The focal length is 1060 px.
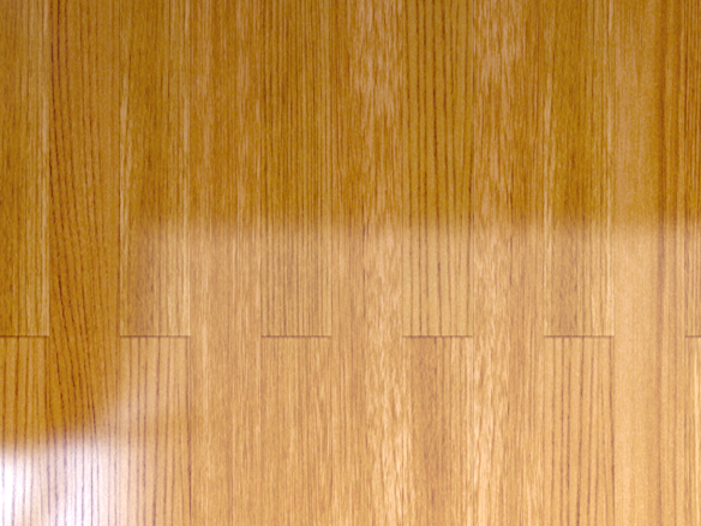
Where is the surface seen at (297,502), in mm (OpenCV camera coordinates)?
(-19, 88, 400)

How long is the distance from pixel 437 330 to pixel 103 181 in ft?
0.44

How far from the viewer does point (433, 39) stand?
1.27ft

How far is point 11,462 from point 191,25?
17 cm

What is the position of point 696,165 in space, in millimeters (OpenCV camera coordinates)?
(127, -36, 383)

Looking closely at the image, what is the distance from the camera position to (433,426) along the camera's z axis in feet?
1.30

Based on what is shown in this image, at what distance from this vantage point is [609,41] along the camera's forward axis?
0.38m

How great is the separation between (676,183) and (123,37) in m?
0.21

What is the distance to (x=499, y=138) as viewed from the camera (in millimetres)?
388

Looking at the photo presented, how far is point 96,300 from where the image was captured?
40cm

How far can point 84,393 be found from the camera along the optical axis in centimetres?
40

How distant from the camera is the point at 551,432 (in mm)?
392

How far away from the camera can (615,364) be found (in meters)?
0.39

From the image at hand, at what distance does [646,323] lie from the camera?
0.39m

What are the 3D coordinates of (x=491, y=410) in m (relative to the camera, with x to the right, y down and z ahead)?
(0.05, 0.05, 0.39)

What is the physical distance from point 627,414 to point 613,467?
2 centimetres

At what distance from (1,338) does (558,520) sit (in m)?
0.22
